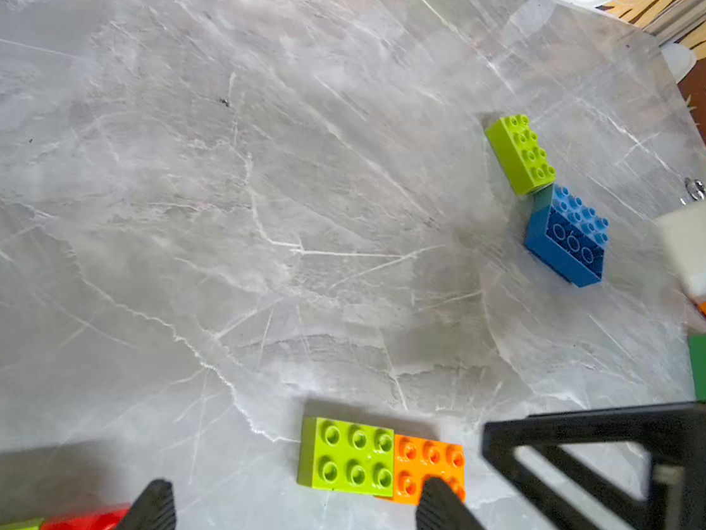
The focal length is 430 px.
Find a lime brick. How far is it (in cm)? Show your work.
Pixel: (346, 453)
Edge pixels: (301, 450), (393, 463)
Apparent size = sqrt((393 - 301)^2 + (463 - 450)^2) = 93 px
Actual size ≈ 5.2 cm
Depth = focal length * actual size / apparent size = 430 * 5.2 / 93 = 24.0 cm
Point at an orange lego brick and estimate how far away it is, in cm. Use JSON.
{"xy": [422, 456], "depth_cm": 23.9}
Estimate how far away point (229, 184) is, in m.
0.27
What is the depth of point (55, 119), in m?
0.24
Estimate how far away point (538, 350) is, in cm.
32.6
